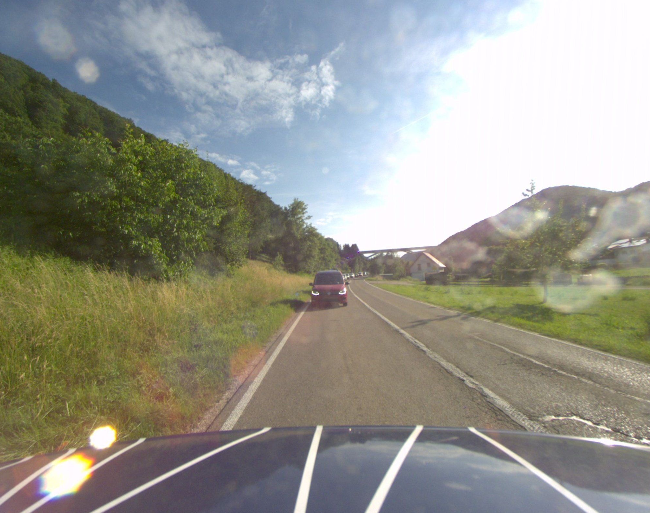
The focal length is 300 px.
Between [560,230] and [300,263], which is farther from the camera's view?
[300,263]

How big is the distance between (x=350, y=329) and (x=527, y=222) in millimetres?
15215

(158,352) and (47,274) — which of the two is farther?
(47,274)

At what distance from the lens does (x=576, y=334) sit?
27.8ft

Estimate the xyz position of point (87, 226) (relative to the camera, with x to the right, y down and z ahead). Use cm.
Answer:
(-737, -91, 912)

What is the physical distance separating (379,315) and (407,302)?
475 centimetres

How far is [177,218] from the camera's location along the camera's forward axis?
11.8m

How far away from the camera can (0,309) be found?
494cm

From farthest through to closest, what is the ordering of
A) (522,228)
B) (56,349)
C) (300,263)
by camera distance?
(300,263) > (522,228) > (56,349)

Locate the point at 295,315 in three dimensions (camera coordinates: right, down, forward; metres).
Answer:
(-1.28, 2.52, 12.26)

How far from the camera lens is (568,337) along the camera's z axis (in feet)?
23.9

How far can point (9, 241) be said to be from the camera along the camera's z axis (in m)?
8.71

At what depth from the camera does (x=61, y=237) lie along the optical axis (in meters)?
9.26

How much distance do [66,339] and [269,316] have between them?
6.49m

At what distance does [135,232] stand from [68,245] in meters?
1.95

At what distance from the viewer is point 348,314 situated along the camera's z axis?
12.2 meters

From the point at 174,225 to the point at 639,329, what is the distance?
14824mm

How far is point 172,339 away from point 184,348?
1.37ft

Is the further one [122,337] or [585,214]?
[585,214]

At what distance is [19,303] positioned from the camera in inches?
199

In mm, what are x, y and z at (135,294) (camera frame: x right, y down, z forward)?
(-5927, 1205, 9082)

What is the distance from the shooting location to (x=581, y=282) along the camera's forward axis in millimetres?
45054

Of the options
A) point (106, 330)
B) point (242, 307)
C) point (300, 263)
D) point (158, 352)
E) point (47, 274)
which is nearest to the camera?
point (106, 330)
